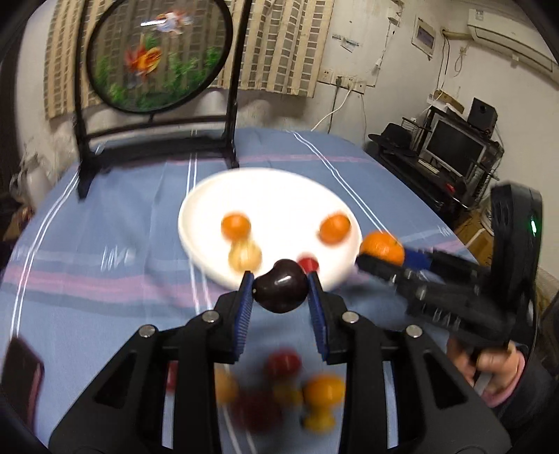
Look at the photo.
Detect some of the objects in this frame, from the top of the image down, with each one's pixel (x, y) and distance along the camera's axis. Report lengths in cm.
1. white plate: [285, 211], 34.5 cm
2. pale yellow fruit: [244, 255], 22.2 cm
3. red fruit: [309, 264], 23.4 cm
4. red fruit: [285, 363], 15.4 cm

